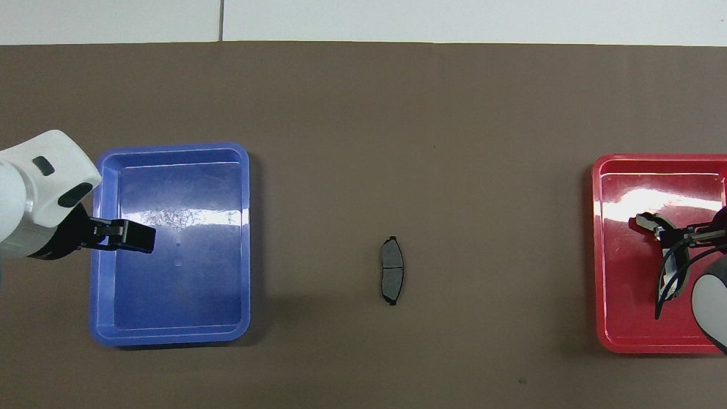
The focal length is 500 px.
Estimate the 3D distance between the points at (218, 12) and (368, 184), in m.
0.42
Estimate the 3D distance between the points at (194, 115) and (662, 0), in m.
0.87
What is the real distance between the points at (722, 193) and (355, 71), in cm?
67.6
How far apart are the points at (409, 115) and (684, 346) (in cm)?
60.2
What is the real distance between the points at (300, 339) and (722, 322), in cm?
61.8
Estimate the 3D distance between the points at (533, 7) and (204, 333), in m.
0.81
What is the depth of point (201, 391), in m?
0.83
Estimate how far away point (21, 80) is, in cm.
91.1
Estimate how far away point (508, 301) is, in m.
0.85
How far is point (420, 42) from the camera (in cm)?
90.2
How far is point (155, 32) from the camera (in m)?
0.91
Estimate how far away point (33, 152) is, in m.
0.46
